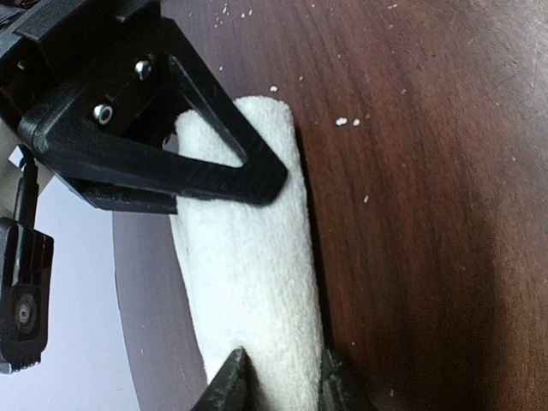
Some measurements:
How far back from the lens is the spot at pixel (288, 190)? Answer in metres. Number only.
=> 0.100
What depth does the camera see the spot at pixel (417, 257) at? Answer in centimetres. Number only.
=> 8.2
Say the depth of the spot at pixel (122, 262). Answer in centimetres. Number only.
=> 45.0
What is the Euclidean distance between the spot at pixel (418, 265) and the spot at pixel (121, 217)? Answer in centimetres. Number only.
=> 49.4
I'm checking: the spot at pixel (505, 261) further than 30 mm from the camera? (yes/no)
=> yes
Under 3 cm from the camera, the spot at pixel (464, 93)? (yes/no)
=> no
